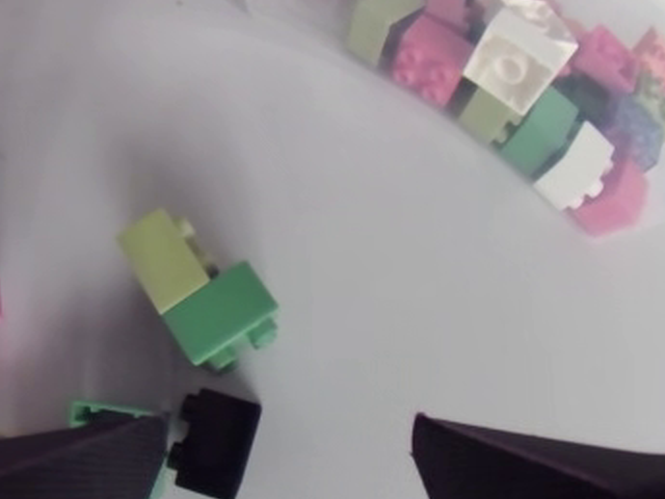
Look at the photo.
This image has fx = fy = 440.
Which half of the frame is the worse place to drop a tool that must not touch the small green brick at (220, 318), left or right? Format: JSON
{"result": "left"}

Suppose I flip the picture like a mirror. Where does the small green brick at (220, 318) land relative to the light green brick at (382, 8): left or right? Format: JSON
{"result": "right"}

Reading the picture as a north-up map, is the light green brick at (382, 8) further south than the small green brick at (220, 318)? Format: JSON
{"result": "no"}

